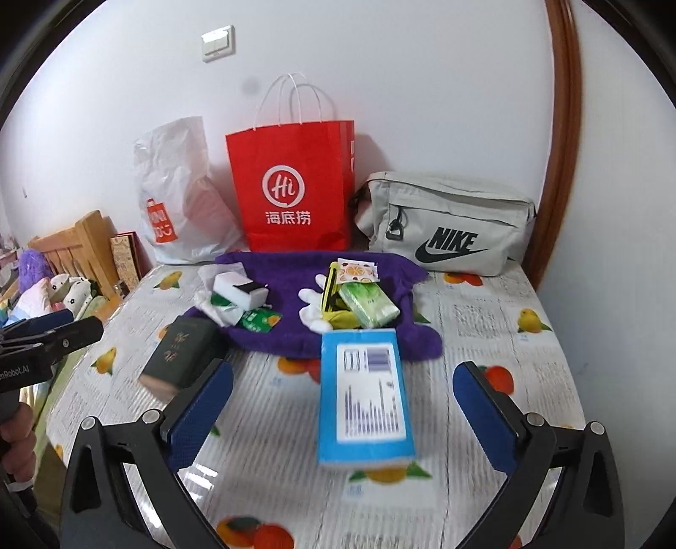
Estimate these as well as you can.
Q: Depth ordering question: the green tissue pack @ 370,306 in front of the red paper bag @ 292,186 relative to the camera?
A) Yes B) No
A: A
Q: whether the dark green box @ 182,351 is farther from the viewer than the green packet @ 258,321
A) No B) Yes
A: A
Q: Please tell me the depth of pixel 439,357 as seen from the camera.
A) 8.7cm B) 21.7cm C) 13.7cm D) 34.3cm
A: D
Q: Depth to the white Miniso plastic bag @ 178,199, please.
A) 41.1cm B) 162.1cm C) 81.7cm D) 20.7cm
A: A
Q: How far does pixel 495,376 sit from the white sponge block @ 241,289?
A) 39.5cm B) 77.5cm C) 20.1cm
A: A
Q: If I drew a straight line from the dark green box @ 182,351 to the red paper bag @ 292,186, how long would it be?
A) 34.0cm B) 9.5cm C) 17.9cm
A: A
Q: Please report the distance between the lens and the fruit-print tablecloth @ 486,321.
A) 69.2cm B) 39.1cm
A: B
